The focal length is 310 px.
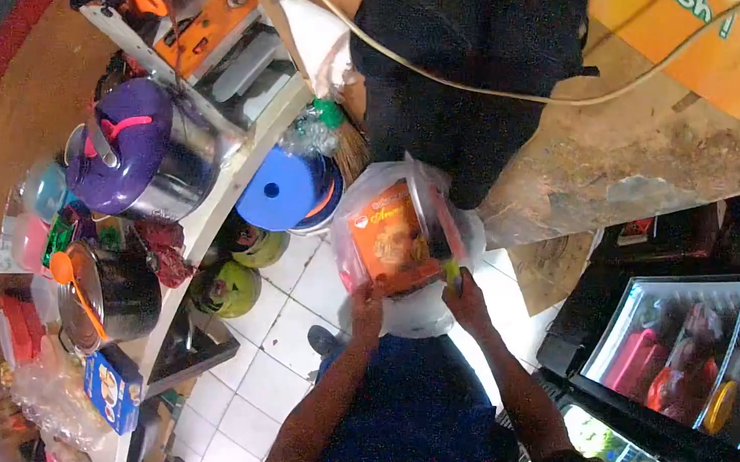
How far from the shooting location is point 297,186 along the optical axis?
0.772m

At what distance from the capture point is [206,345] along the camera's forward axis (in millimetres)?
1117

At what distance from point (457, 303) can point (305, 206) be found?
0.468m

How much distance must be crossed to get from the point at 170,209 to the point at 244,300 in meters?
0.750

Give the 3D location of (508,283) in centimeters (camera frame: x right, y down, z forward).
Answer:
(61.8, 23.0, 126.7)

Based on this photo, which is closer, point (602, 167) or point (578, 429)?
point (602, 167)

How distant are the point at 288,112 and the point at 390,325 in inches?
20.76

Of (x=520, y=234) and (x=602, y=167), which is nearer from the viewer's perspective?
(x=602, y=167)

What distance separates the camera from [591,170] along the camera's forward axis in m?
0.393

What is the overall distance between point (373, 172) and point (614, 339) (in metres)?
1.083

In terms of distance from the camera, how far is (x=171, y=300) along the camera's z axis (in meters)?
0.610

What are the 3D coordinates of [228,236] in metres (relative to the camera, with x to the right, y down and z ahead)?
(-0.526, 0.014, 1.066)

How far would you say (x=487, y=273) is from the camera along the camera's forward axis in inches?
50.66

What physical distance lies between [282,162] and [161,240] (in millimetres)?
352

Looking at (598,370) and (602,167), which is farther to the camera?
(598,370)

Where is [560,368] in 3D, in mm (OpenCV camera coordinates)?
(764, 539, 976)

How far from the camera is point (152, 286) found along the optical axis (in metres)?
0.575

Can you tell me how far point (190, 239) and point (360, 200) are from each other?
15.48 inches

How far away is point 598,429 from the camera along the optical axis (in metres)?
0.670

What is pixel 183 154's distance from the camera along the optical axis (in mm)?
548

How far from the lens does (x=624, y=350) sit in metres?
0.791
